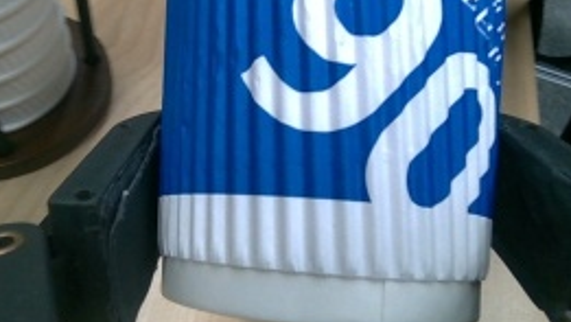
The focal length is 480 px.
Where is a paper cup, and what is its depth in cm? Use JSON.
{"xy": [333, 38], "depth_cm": 6.5}
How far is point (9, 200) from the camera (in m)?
0.21
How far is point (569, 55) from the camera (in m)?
1.25
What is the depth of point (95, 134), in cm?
23.4
